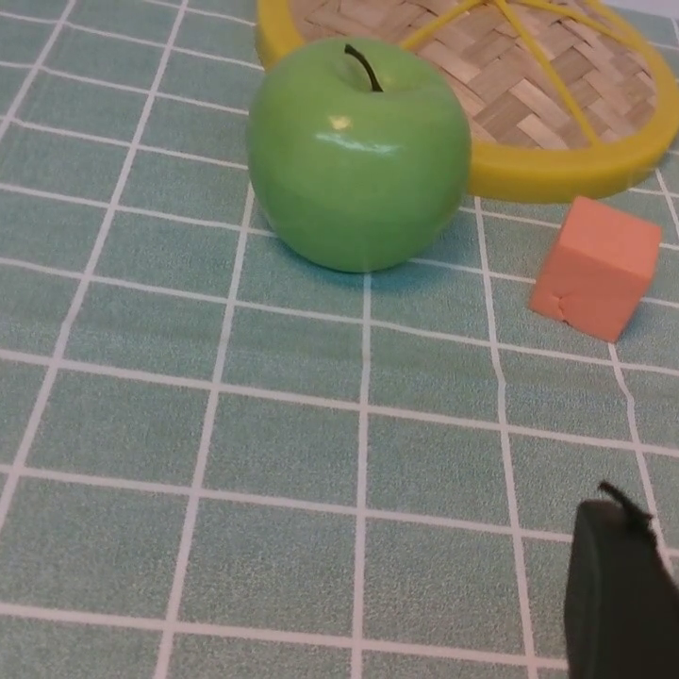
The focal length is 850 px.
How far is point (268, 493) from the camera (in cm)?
24.6
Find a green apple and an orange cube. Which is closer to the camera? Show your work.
Green apple: at (358, 128), depth ≈ 27.5 cm
Orange cube: at (602, 260), depth ≈ 30.9 cm
Compare the depths: 27.5 < 30.9
Closer to the camera: green apple
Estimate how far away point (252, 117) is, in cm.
29.7
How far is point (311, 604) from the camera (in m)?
0.227
